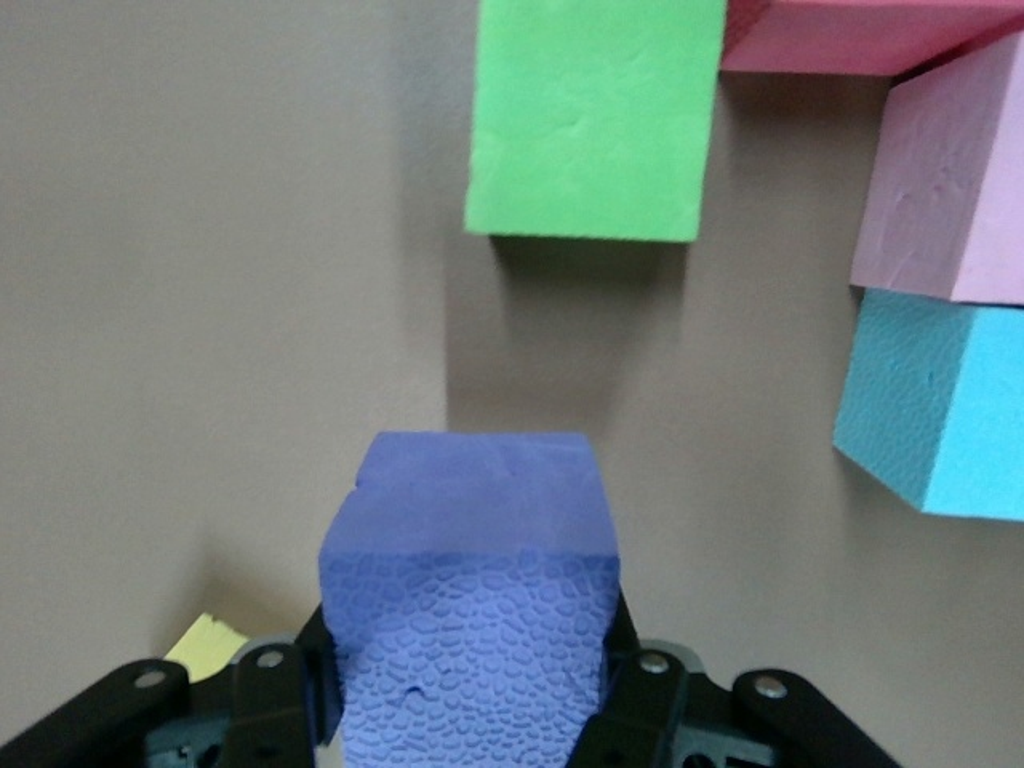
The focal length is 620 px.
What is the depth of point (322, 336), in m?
0.230
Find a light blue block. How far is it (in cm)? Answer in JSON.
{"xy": [930, 420], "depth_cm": 17.3}
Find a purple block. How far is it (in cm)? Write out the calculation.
Position in the image: (471, 559)
Endpoints: (324, 600), (615, 600)
Size in pixels = 615 - 324 = 291 px
True size ≈ 5.6 cm
Distance from the camera = focal length * true size / size in pixels = 620 * 5.6 / 291 = 11.9 cm
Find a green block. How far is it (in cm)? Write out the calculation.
Position in the image: (596, 88)
Endpoints: (473, 111), (711, 121)
Size in pixels = sqrt((711 - 473)^2 + (121 - 111)^2) = 238 px
True size ≈ 5.8 cm
Distance from the camera = focal length * true size / size in pixels = 620 * 5.8 / 238 = 15.1 cm
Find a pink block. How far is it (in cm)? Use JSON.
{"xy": [944, 215], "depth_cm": 16.5}
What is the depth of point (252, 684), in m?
0.107
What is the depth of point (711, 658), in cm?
25.6
